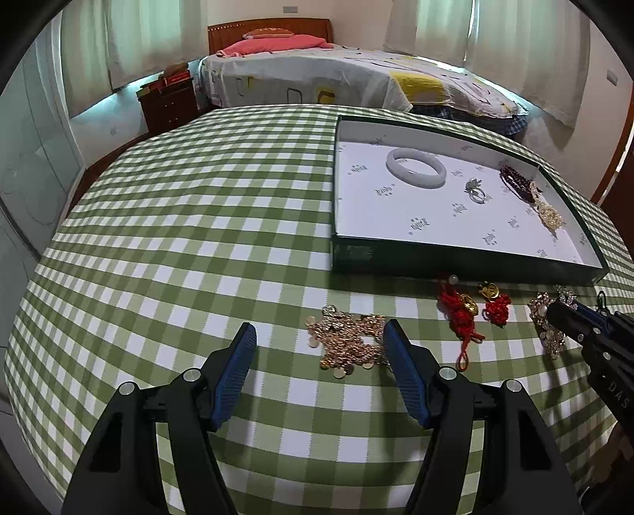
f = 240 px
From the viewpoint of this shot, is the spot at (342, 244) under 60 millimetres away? no
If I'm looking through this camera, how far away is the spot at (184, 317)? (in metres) 0.137 metres
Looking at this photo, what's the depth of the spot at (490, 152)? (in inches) 10.1 inches
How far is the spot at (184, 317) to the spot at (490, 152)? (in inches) 15.7 inches
